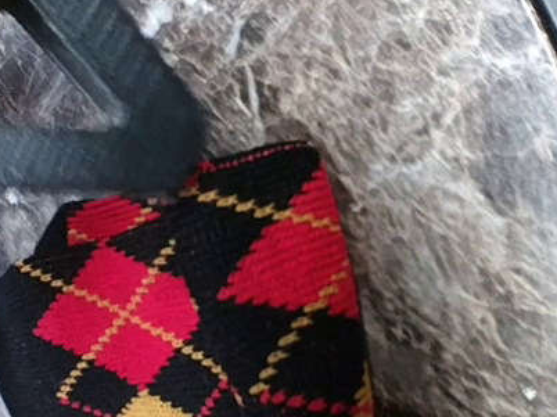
Estimate how far from the lens the spot at column 535, row 105 is. (Unit: mm) Answer in a sentence.
Seen from the camera, the spot at column 535, row 105 lies at a depth of 86 mm.
Estimate how far from the lens the spot at column 269, row 389 is. (Unit: mm) Answer in a sentence.
Seen from the camera, the spot at column 269, row 389 lies at a depth of 85 mm.
Estimate how far from the lens the spot at column 306, row 412 is. (Unit: mm) Answer in a sentence.
Seen from the camera, the spot at column 306, row 412 lies at a depth of 83 mm.
Estimate how far from the lens the spot at column 542, row 290 is. (Unit: mm) Answer in a sentence.
Seen from the camera, the spot at column 542, row 290 lies at a depth of 84 mm.
Estimate how far from the lens the spot at column 349, row 302 is. (Unit: mm) Answer in a sentence.
Seen from the camera, the spot at column 349, row 302 lies at a depth of 93 mm.
Estimate how far from the lens the spot at column 108, row 243 is. (Unit: mm) Answer in a sentence.
Seen from the camera, the spot at column 108, row 243 lies at a depth of 131 mm.
